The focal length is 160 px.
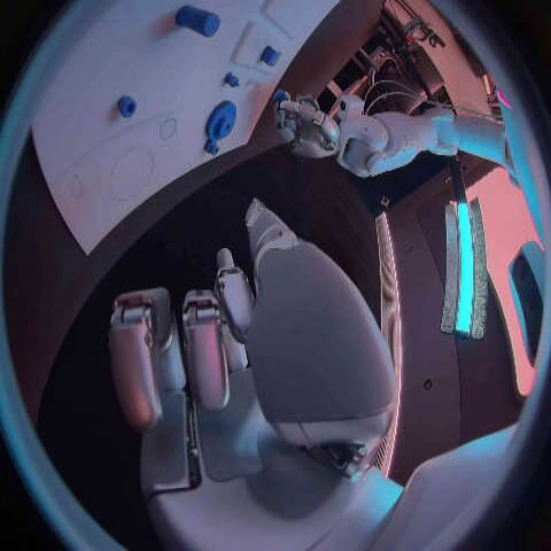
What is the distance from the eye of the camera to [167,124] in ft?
0.422
